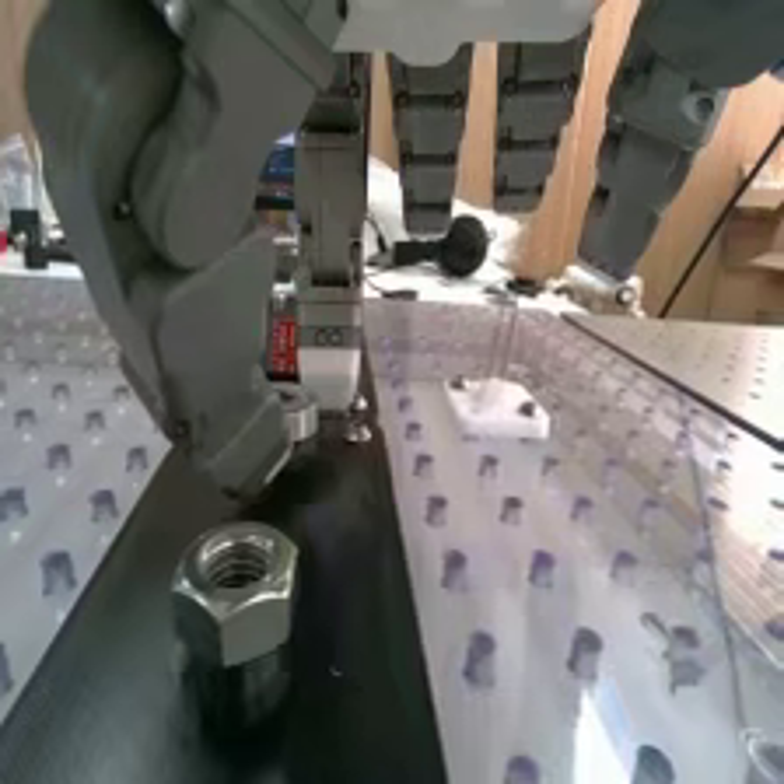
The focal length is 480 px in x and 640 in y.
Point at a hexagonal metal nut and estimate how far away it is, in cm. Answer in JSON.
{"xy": [232, 593], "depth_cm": 7.2}
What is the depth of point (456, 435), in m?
0.19
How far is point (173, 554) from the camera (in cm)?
10.6
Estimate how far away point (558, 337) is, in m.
0.34
